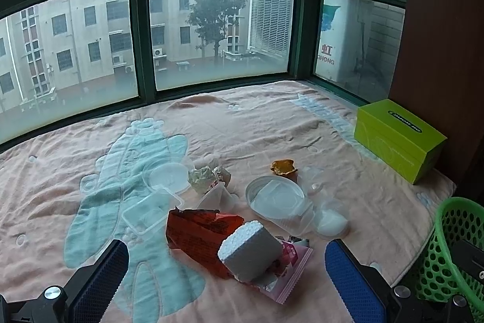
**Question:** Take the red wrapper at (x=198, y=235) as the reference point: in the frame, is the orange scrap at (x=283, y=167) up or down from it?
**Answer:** up

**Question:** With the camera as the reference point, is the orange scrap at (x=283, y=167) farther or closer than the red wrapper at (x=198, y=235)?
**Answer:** farther

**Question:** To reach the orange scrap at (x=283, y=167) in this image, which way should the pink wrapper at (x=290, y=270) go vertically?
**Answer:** up

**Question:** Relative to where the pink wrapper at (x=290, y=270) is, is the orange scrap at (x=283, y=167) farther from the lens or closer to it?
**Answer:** farther

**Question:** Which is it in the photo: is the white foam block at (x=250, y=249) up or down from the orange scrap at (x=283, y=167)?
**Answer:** down

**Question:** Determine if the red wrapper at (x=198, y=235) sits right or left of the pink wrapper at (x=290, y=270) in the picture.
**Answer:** left

